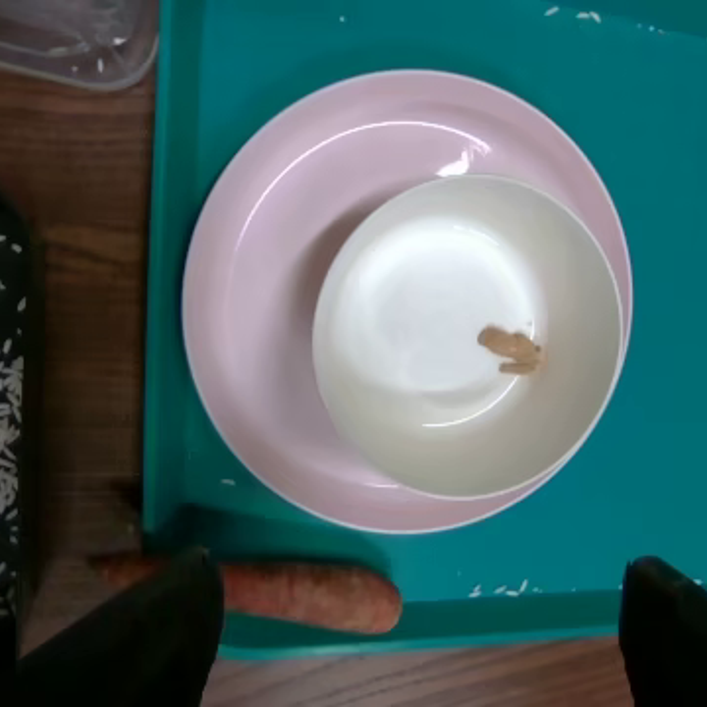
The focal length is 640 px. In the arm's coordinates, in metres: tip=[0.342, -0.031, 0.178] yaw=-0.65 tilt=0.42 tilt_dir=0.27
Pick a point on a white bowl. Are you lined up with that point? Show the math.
White bowl: pixel (472, 256)
Where the gripper would land: (317, 396)
Gap right in the image ≈ 0.068 m
Gap up in the image ≈ 0.052 m
Image right, in the arm's axes = (cos(yaw), sin(yaw)) = (cos(-0.65), sin(-0.65)) = (0.796, -0.605)
Image up, in the arm's axes = (-sin(yaw), cos(yaw)) = (0.605, 0.796)
Move = gap right × image right + gap up × image up = 0.068 × (0.796, -0.605) + 0.052 × (0.605, 0.796) = (0.086, 0.000) m
Goal = tip + move = (0.342, -0.031) + (0.086, 0.000) = (0.428, -0.031) m
Length of the move = √(0.086² + 0.000²) = 0.086 m
Lined up (within 0.02 m)? 0.086 ≥ 0.02, so no
